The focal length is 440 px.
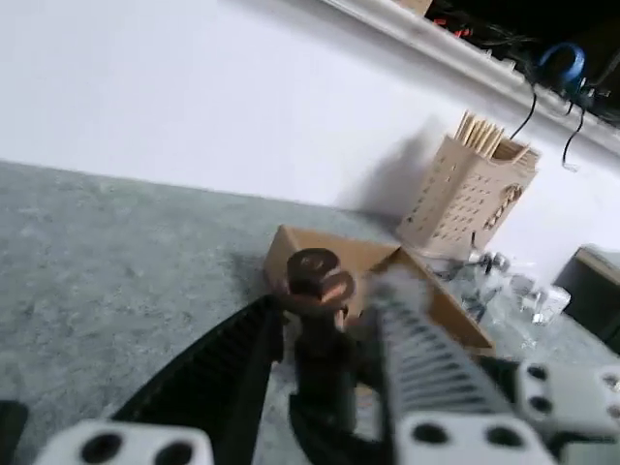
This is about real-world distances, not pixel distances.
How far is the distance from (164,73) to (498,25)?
55.8 centimetres

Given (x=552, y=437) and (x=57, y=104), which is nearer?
(x=552, y=437)

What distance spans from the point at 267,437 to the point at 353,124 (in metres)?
0.410

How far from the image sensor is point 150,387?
90mm

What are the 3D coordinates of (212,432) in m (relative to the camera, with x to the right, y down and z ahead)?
(-0.018, 0.036, 0.080)

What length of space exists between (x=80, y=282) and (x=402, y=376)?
28.2 centimetres

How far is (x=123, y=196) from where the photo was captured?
0.429 metres

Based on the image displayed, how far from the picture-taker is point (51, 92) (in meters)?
0.387

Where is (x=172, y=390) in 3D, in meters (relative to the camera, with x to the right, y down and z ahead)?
(-0.028, 0.032, 0.090)

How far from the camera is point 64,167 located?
0.428 m

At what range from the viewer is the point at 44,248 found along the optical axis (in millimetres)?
322

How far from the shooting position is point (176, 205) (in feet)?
1.495

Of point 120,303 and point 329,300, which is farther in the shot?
point 120,303

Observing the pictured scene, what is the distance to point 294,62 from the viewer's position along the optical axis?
478 millimetres

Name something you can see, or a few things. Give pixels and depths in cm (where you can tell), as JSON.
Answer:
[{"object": "bolt", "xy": [315, 277], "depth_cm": 11.4}, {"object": "box", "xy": [292, 247]}]

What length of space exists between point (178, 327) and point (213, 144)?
24.6 cm

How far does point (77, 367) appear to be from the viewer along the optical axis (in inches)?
9.81

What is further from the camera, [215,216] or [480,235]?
[480,235]
